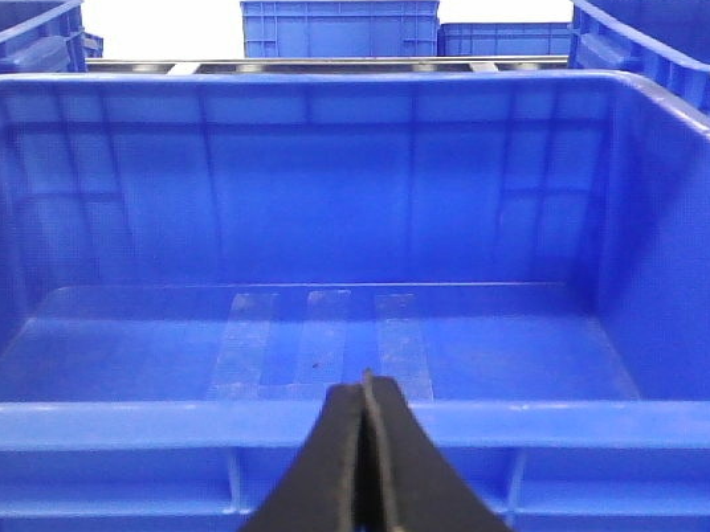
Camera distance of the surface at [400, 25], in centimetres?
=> around 113.6 cm
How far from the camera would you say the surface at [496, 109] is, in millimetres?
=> around 414 mm
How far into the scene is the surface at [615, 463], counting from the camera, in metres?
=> around 0.163 m
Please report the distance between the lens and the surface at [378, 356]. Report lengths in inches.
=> around 16.0 in
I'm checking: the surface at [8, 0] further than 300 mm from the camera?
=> yes
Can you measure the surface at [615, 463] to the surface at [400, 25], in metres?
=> around 1.082 m
